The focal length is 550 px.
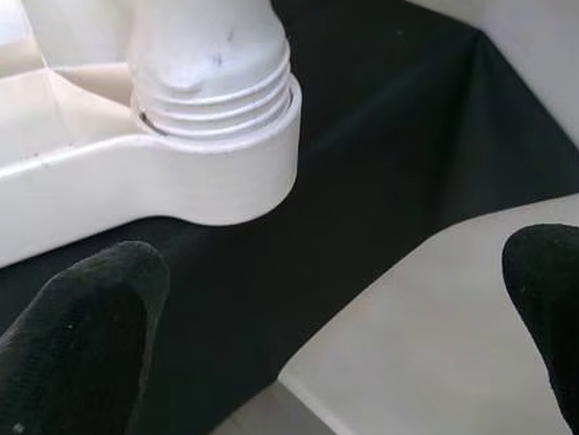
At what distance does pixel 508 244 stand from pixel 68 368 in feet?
0.257

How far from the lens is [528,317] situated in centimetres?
9.4

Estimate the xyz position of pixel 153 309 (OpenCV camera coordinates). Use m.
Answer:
(-0.023, 0.015, 0.092)

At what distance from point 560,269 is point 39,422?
0.076m

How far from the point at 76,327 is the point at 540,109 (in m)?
0.360

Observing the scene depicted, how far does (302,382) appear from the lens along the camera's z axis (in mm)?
879

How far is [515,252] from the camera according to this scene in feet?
0.326

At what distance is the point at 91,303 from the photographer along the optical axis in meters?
0.075

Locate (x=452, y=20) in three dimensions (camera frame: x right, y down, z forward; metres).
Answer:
(0.119, -0.144, 0.387)

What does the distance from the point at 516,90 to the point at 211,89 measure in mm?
255

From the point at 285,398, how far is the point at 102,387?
90.3 cm

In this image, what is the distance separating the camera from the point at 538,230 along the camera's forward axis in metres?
0.098

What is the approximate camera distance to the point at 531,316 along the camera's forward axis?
9.2cm

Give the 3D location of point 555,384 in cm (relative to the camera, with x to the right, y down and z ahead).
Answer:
(4.2, 2.6, 8.6)

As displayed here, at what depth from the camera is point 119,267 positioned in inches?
3.33

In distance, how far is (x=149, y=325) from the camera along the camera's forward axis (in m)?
0.090

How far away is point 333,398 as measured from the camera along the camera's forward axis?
33.66 inches
